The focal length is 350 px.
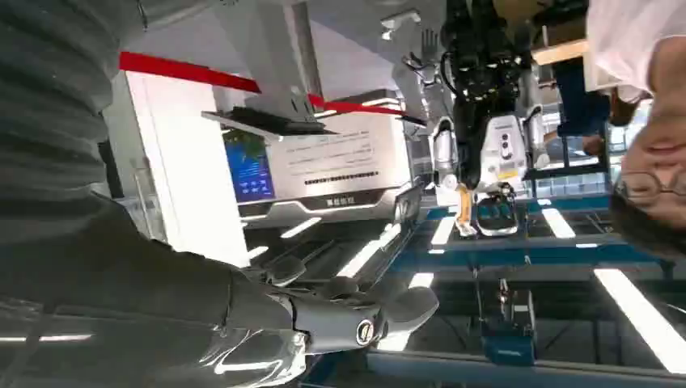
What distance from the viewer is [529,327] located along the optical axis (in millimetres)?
1959

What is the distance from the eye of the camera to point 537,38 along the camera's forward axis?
2179 mm

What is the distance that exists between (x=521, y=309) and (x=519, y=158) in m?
0.859

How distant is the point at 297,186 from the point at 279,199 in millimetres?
613

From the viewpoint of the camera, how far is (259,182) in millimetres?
8697

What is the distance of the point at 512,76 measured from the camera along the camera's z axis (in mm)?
1858

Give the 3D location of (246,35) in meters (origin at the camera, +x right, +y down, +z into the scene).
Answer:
(-0.336, -0.560, 1.206)

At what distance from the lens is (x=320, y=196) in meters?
8.212

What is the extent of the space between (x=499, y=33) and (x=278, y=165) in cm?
697.4

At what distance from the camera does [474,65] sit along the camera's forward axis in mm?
1836

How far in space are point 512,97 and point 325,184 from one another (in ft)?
20.957

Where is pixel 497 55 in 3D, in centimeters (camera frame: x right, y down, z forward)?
(82.0, -75.5, 185.7)

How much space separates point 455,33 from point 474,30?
0.348 feet

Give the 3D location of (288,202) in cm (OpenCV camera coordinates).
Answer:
(-134.1, 14.5, 854.3)

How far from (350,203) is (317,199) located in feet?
2.699

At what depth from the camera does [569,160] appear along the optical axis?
7.239m

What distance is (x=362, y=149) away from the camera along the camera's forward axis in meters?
7.632

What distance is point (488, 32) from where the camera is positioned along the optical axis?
6.099 feet
